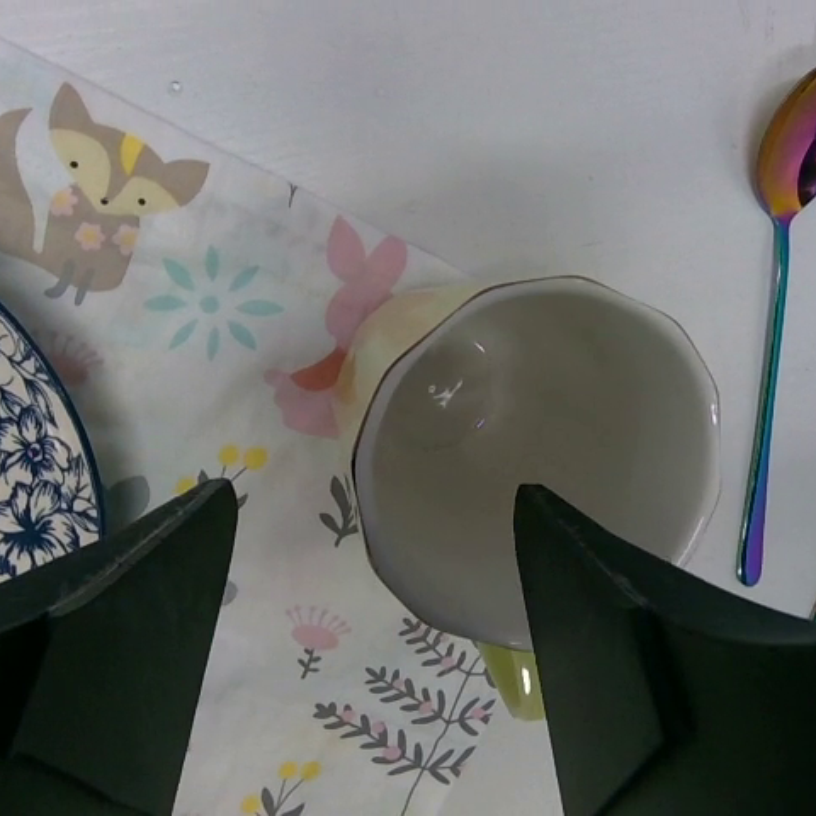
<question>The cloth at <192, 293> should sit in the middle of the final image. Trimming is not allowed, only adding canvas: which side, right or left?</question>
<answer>left</answer>
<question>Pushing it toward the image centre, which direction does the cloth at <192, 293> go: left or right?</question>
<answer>right</answer>
